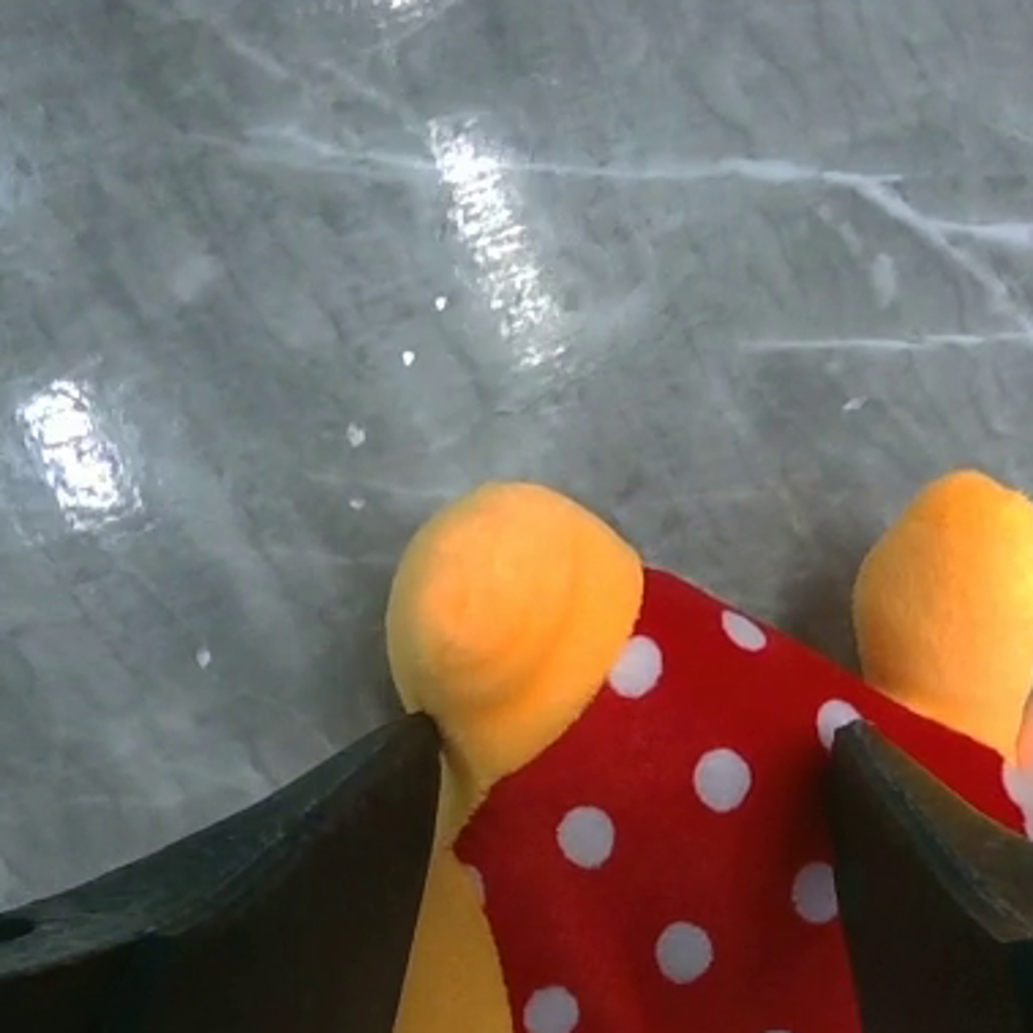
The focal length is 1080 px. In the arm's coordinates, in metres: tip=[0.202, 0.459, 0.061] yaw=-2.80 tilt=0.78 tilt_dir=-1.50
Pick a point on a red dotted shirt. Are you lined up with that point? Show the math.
Red dotted shirt: at (652, 862)
Spot straight below the gripper: (625, 742)
Error right in the picture: about 0.003 m
Error up in the picture: about -0.016 m
Picture right, in the arm's axes = (cos(yaw), sin(yaw)) = (cos(-2.80), sin(-2.80)) = (-0.942, -0.335)
Picture up, in the arm's axes = (-sin(yaw), cos(yaw)) = (0.335, -0.942)
Move = error right * picture right + error up * picture up = 0.003 * (-0.942, -0.335) + (-0.016) * (0.335, -0.942) = (-0.008, 0.014) m
Goal = tip + move = (0.202, 0.459) + (-0.008, 0.014) = (0.194, 0.473) m
Distance to move = sqrt((-0.008)^2 + 0.014^2) = 0.016 m
Lined up (within 0.02 m)? 0.016 < 0.02, so yes
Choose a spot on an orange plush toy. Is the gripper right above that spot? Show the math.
Orange plush toy: at (628, 949)
Spot straight below the gripper: (625, 742)
Error right in the picture: about -0.002 m
Error up in the picture: about -0.028 m
Picture right, in the arm's axes = (cos(yaw), sin(yaw)) = (cos(-2.80), sin(-2.80)) = (-0.942, -0.335)
Picture up, in the arm's axes = (-sin(yaw), cos(yaw)) = (0.335, -0.942)
Move = error right * picture right + error up * picture up = -0.002 * (-0.942, -0.335) + (-0.028) * (0.335, -0.942) = (-0.007, 0.027) m
Goal = tip + move = (0.202, 0.459) + (-0.007, 0.027) = (0.195, 0.486) m
Distance to move = sqrt((-0.007)^2 + 0.027^2) = 0.028 m
Lined up (within 0.02 m)? 0.028 >= 0.02, so no
